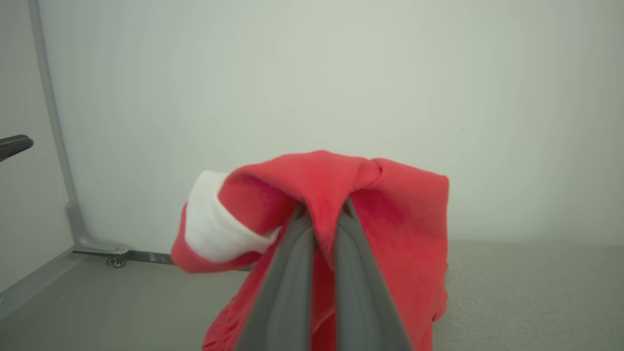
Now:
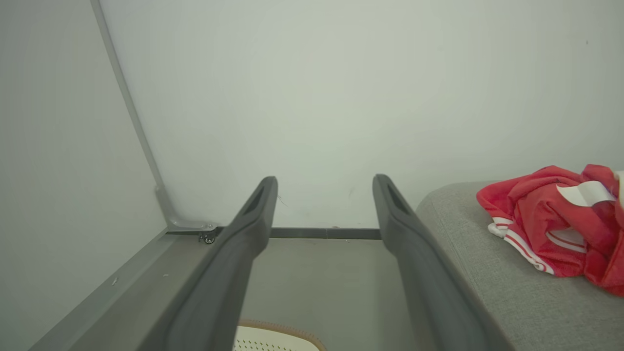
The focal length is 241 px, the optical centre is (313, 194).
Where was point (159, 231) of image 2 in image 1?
[63, 250]
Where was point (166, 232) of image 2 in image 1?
[73, 251]
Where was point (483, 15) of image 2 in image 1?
[372, 106]
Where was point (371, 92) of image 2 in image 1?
[286, 149]
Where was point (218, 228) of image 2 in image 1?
[130, 252]
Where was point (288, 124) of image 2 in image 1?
[212, 163]
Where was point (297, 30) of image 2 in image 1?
[225, 87]
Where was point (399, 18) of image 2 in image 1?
[310, 96]
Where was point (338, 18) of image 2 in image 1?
[261, 85]
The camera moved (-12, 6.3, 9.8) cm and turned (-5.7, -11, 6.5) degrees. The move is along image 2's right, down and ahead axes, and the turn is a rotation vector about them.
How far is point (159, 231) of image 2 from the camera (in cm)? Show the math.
In image 1: (63, 250)
Lens distortion: too large to triangulate
Estimated depth ≈ 94.4 cm
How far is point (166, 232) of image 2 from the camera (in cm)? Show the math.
In image 1: (73, 251)
Lens distortion: too large to triangulate
Estimated depth ≈ 97.7 cm
